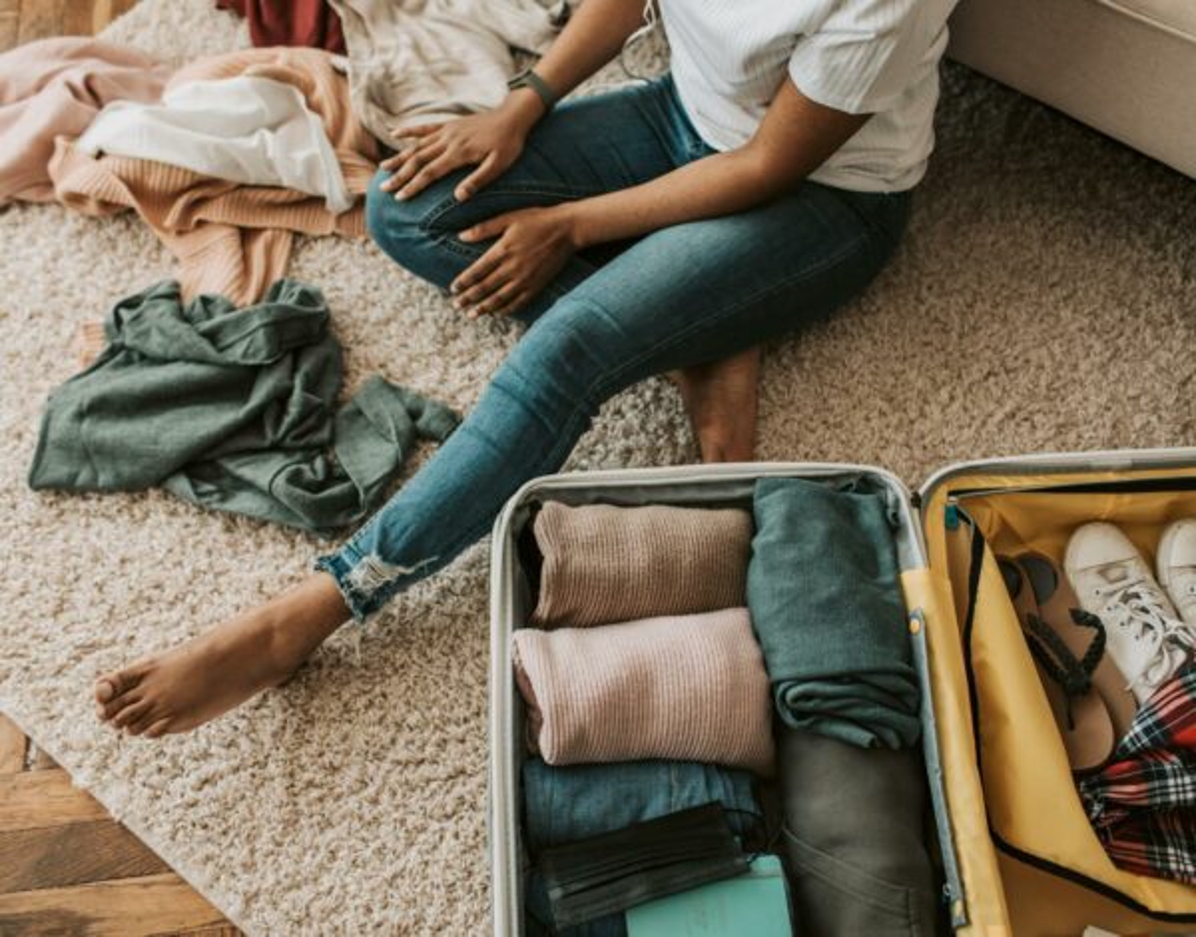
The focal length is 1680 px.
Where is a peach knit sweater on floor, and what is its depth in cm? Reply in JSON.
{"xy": [218, 208], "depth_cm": 217.3}
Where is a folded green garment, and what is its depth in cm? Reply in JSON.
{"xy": [234, 411], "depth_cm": 203.2}
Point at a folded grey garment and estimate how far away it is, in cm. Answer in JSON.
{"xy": [638, 563], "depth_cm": 175.0}
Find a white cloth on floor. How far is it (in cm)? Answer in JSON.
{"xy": [228, 136], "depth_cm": 217.6}
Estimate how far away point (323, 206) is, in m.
2.21
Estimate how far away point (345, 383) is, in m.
2.12
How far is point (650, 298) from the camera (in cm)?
186.6
